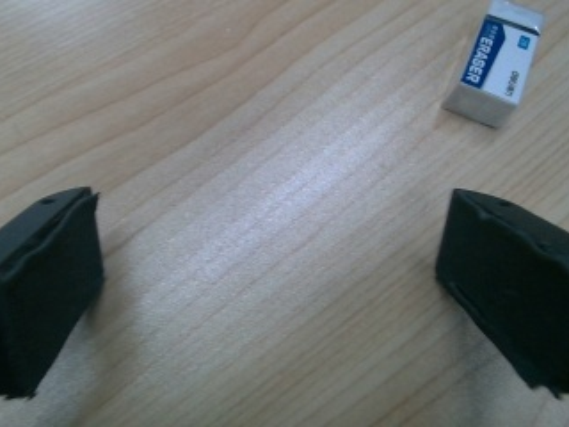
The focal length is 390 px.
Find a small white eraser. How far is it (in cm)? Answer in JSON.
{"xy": [488, 93], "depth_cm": 11.0}
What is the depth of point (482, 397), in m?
0.09
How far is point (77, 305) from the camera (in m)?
0.08
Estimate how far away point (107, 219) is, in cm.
10.5
